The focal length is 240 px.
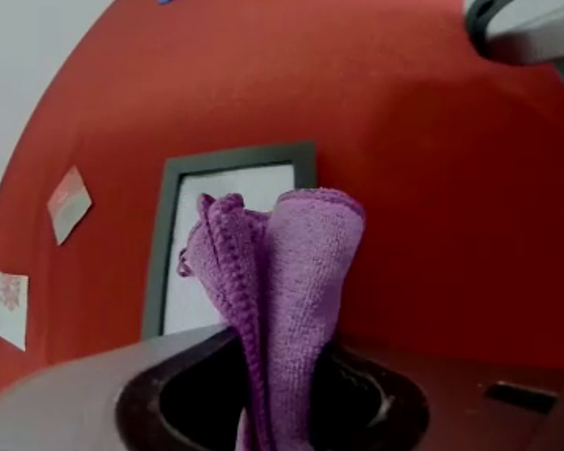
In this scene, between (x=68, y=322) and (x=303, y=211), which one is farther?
(x=68, y=322)

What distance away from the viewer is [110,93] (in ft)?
0.77

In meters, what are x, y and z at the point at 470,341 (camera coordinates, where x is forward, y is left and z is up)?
(0.114, -0.111, -0.070)

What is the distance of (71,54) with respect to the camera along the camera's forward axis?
33.0 cm

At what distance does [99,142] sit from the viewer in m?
0.21

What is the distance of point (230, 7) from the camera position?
24.2cm

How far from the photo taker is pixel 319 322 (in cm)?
8.1

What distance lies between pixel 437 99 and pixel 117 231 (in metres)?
0.28

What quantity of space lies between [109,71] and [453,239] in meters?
0.45

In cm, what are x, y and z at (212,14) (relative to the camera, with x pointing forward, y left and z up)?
(24.3, 9.0, 28.5)

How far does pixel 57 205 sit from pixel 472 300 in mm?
378

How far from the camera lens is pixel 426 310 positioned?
12.4 centimetres

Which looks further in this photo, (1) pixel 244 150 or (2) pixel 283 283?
(1) pixel 244 150

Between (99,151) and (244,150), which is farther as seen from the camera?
(99,151)

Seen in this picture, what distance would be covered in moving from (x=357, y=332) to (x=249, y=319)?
79mm

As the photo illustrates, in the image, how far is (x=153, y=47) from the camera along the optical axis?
247mm

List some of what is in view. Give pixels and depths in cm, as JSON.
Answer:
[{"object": "folded purple cloth", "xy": [305, 263], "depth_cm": 8.7}]

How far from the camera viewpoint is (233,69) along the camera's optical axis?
7.90 inches
